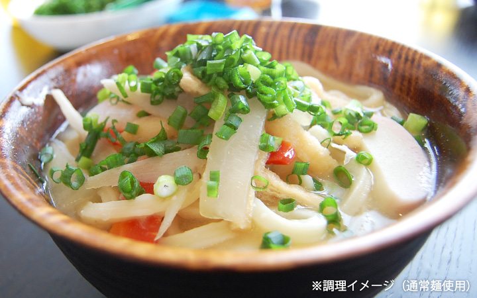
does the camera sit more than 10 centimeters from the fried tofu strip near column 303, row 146 Yep.
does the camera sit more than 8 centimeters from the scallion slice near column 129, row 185 Yep.
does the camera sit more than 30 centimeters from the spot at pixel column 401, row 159 Nope.
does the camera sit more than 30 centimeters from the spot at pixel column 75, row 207 Nope.
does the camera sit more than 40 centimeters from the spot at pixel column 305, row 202 Nope.
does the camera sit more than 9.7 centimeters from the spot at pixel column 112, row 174 Yep.
